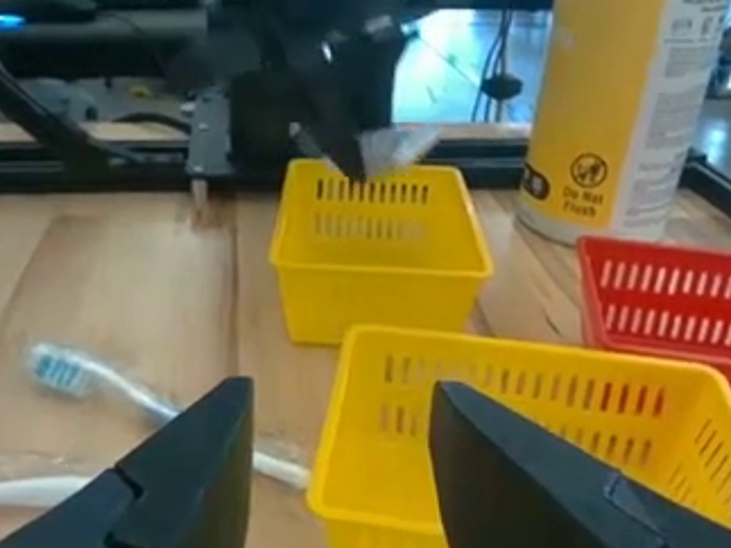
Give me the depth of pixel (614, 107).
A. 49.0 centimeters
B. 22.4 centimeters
A
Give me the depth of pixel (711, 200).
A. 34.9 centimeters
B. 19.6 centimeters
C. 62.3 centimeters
C
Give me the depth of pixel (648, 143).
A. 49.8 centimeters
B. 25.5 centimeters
A
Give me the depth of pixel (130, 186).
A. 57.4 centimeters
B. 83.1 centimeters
A
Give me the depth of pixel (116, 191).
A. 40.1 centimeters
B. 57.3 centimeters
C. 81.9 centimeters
B
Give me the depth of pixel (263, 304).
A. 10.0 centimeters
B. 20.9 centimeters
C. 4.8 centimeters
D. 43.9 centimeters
D
